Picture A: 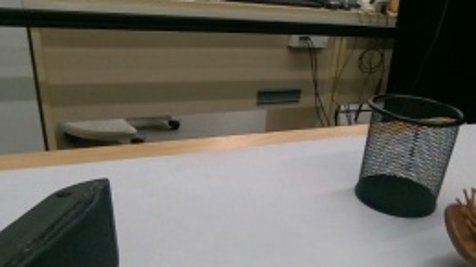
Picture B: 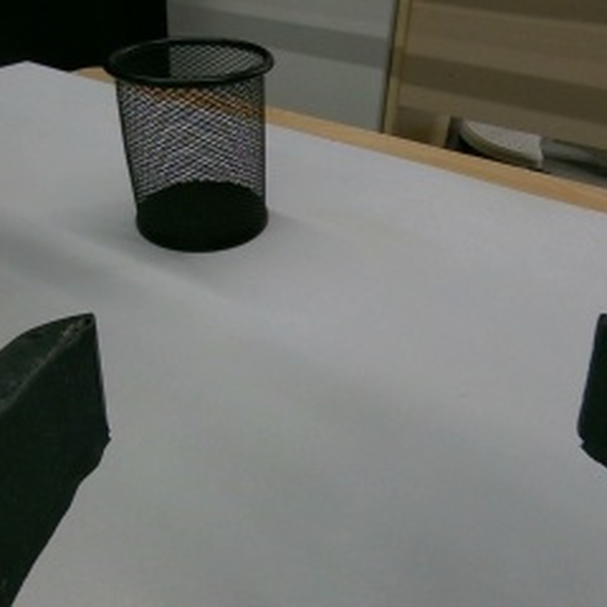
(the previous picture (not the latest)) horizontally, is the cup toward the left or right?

right

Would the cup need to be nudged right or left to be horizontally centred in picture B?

right

